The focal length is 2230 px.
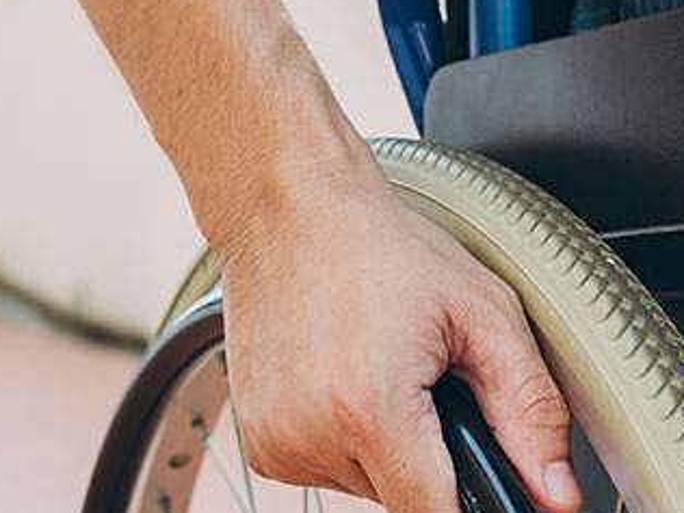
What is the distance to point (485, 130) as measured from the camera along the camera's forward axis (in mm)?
964

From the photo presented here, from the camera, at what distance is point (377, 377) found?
708 mm

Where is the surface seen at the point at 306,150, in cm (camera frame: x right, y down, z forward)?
(-1, -4, 76)

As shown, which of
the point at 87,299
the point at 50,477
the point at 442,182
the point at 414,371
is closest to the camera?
the point at 414,371

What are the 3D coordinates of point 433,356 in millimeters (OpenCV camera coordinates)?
(30, 32, 725)

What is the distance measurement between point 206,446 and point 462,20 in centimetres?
28

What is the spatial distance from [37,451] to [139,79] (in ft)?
10.3

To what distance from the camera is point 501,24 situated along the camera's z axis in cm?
99

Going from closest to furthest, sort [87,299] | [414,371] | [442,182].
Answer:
[414,371], [442,182], [87,299]

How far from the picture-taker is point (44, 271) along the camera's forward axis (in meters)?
5.78

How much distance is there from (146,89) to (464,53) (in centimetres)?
29

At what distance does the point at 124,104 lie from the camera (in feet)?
17.7

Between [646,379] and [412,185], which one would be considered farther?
[412,185]

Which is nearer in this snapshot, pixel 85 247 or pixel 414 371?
pixel 414 371

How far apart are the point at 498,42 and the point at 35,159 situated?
4.93m

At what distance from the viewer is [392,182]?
2.85ft

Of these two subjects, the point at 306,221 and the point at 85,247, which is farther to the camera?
the point at 85,247

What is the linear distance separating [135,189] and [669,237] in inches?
177

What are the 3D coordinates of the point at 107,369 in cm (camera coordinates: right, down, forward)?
(-53, 25, 498)

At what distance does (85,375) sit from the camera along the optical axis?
486 centimetres

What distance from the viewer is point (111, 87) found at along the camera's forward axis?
5.40 metres

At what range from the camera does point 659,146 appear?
0.85 m
